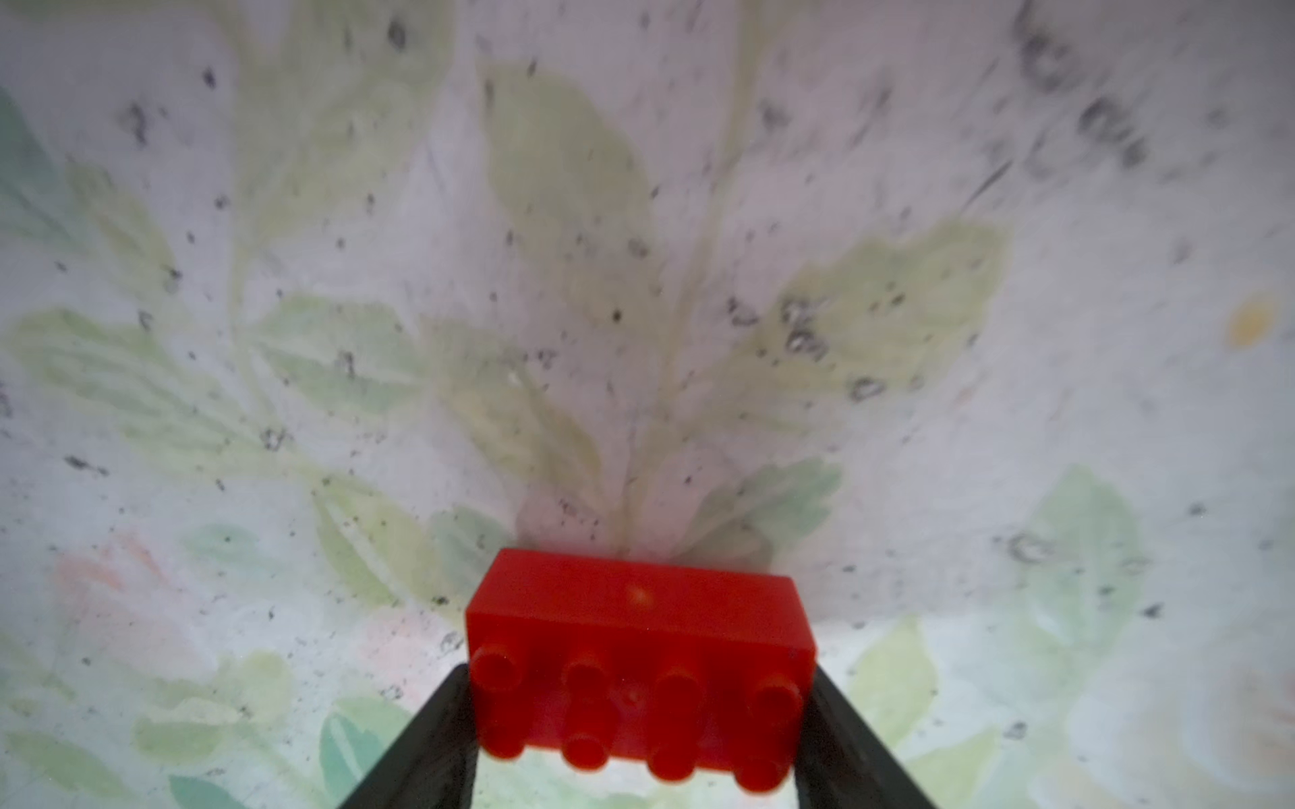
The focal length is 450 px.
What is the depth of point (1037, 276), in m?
0.081
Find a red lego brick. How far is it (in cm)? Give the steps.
Location: (654, 664)
Edge pixels: (469, 653), (810, 689)
Apparent size = sqrt((810 - 469)**2 + (689 - 653)**2) = 343 px
True size ~ 6.1 cm
Distance from the camera = focal length * true size / apparent size = 450 * 6.1 / 343 = 8.0 cm
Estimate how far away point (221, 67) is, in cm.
7.9
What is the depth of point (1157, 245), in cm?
7.9
